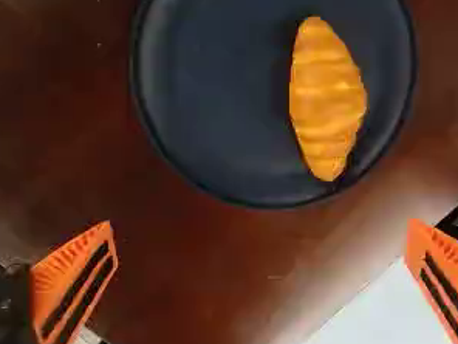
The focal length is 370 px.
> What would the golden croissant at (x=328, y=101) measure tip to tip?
~138 millimeters
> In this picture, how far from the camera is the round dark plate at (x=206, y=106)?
~348 millimeters
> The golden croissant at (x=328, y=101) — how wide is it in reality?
~66 millimeters
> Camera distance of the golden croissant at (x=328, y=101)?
~310 millimeters
